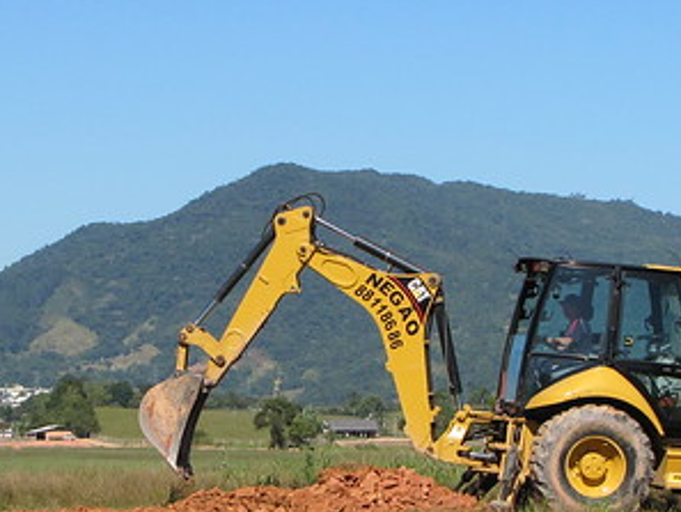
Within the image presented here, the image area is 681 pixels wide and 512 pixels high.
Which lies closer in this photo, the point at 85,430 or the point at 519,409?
the point at 519,409

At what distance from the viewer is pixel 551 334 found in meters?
19.8

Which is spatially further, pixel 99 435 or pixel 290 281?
pixel 99 435

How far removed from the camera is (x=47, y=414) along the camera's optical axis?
79.3 m

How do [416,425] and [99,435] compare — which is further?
[99,435]

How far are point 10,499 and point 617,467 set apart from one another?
7.87m

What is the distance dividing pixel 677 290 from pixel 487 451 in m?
2.87

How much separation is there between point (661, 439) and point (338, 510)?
3.82m

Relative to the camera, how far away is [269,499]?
799 inches

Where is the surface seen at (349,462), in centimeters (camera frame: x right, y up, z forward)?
(14, -321, 2683)

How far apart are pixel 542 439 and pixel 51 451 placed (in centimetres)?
3265

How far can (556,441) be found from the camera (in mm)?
19041

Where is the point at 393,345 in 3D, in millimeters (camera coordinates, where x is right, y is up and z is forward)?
(635, -1079, 20826)

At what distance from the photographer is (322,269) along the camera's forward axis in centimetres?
2143

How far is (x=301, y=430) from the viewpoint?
50.3 meters

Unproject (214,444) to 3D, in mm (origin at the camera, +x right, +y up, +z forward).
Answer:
(-4153, -6194, 56742)

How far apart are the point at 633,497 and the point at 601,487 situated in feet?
1.26

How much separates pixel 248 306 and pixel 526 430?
393 centimetres

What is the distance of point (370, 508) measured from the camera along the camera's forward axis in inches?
795

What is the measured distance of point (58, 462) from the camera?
37.1m

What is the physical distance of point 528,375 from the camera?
64.6 feet
